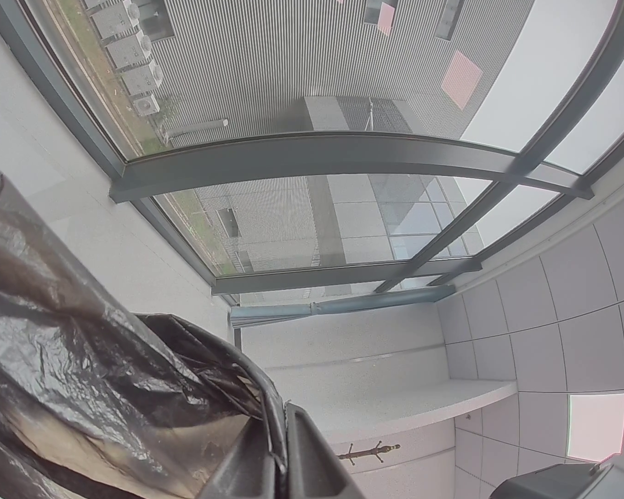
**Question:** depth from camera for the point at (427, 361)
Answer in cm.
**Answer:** That's 288.7 centimeters.

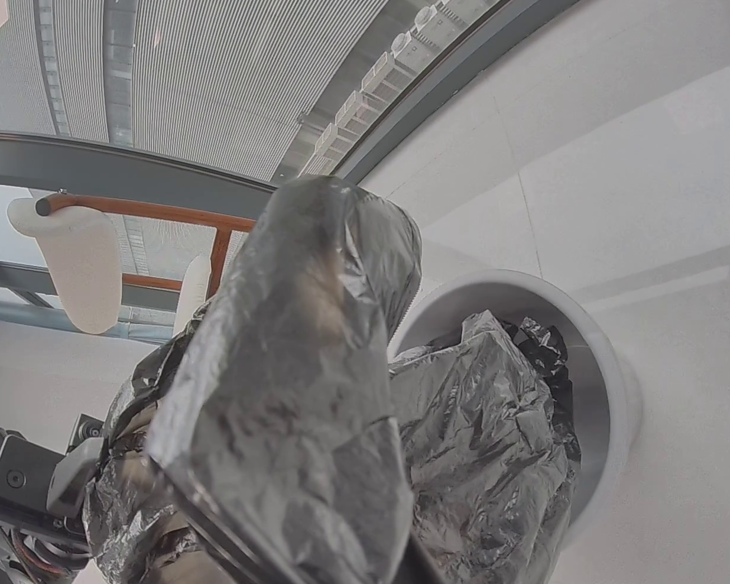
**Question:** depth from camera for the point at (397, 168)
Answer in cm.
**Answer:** That's 78.0 centimeters.

